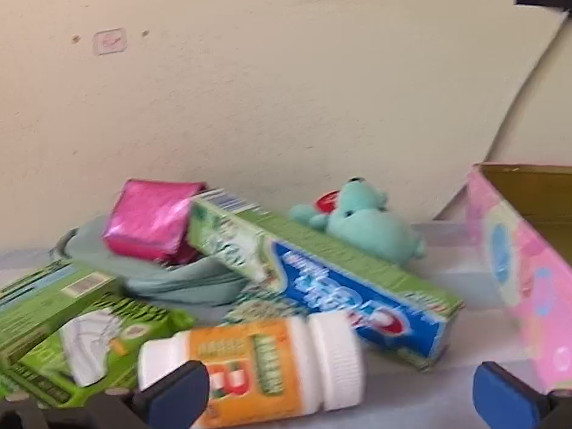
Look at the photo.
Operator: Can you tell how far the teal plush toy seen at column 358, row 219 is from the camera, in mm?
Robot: 357 mm.
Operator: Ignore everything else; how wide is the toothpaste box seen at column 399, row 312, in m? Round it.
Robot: 0.05 m.
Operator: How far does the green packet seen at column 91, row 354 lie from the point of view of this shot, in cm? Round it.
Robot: 24 cm.
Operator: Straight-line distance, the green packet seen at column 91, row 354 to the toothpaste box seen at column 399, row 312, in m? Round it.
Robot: 0.19 m.
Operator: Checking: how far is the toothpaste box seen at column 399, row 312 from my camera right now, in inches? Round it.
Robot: 10 in.
